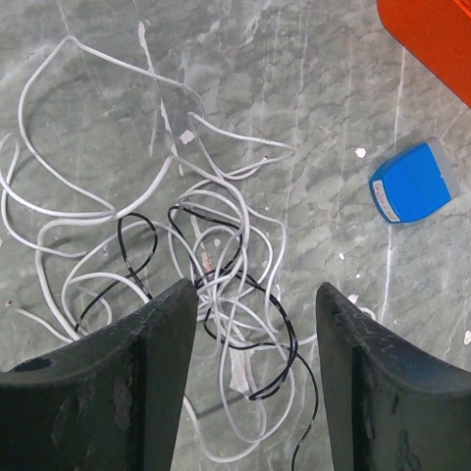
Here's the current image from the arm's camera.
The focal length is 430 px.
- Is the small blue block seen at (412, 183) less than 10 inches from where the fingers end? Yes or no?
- Yes.
